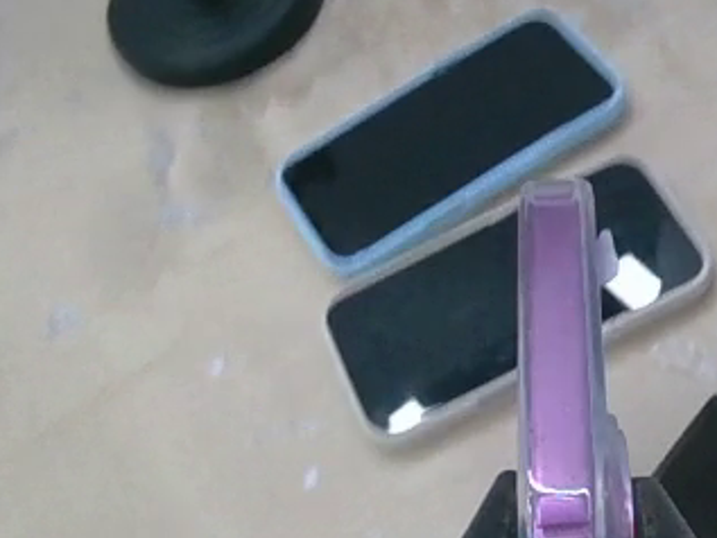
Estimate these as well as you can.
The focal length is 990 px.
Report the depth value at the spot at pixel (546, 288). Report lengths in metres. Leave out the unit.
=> 0.129
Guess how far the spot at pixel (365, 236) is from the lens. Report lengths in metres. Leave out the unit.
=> 0.429
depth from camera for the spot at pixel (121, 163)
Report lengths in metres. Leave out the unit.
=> 0.519
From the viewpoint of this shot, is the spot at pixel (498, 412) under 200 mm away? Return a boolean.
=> false
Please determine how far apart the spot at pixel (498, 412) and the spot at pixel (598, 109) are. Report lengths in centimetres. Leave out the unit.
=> 14.1
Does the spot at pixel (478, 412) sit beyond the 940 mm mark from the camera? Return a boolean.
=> false
